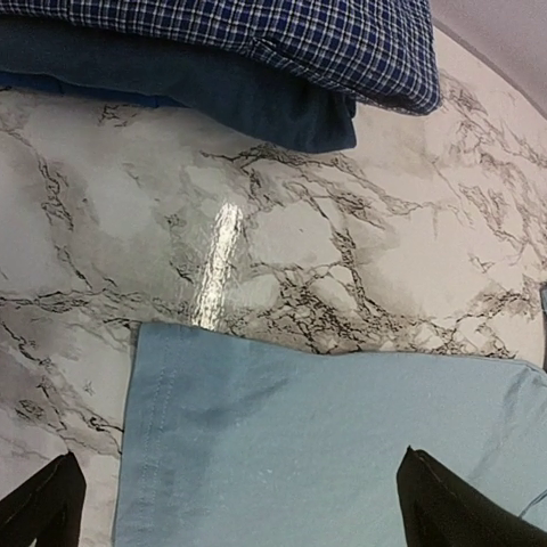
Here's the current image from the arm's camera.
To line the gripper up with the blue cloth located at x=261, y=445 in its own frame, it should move 13 millimetres to the right and 88 millimetres down.
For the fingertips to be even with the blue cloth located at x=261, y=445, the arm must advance 90 millimetres.
